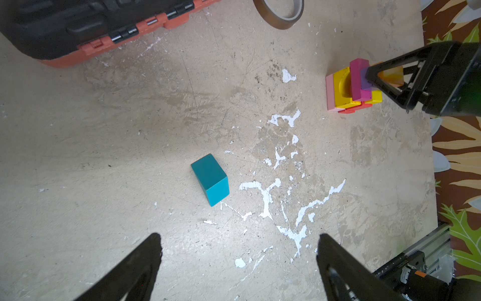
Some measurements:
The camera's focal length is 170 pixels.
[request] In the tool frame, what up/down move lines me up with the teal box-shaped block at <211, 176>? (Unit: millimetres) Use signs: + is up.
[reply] -29
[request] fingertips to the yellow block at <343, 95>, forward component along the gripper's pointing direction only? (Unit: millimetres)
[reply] 234
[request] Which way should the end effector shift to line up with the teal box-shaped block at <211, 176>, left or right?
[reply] left
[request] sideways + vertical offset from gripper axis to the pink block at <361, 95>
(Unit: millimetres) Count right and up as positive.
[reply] (+195, +37)
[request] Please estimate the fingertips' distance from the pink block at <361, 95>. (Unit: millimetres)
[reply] 288
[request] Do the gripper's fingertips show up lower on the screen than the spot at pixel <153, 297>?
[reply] no
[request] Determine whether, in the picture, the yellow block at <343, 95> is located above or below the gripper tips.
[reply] above
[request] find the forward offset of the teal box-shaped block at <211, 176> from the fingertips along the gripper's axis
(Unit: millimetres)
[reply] 104
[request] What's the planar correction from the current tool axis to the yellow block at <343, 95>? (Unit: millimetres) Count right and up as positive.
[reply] (+181, +33)
